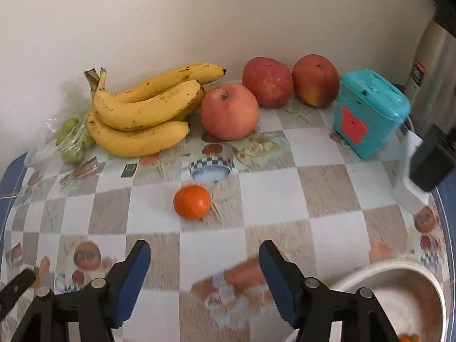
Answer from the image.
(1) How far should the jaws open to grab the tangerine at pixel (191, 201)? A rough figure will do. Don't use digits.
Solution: Thirty-seven millimetres.
